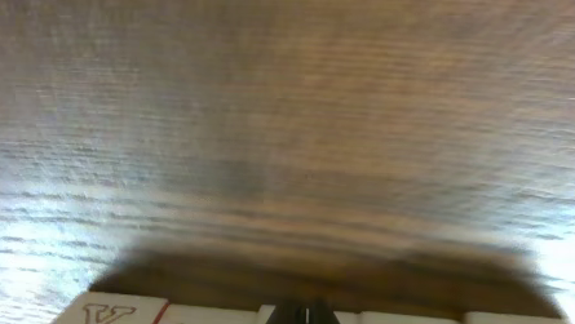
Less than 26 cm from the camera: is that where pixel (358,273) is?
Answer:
Yes.
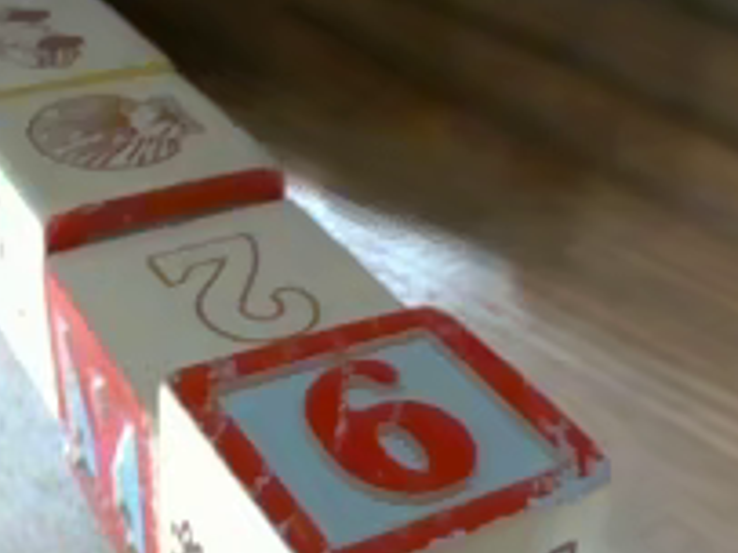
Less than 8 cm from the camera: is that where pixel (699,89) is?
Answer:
No.
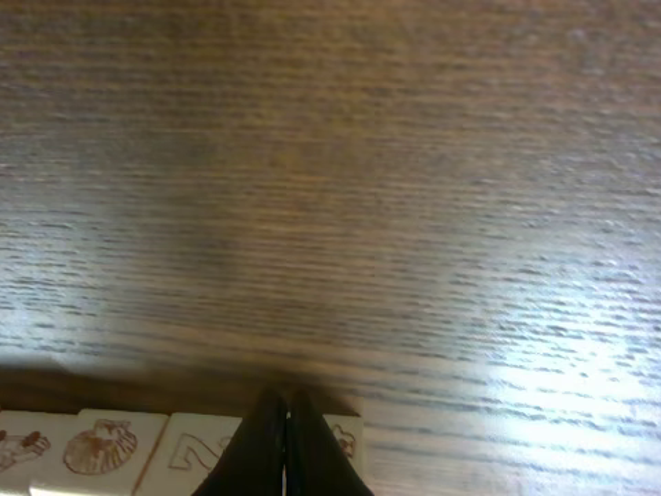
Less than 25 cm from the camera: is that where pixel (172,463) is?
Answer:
Yes.
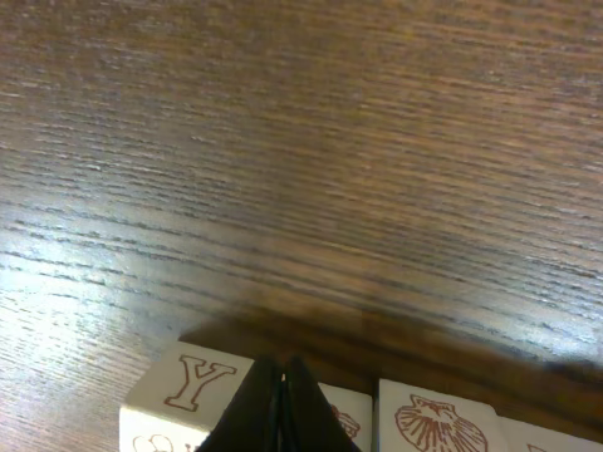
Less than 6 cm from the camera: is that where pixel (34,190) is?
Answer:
No.
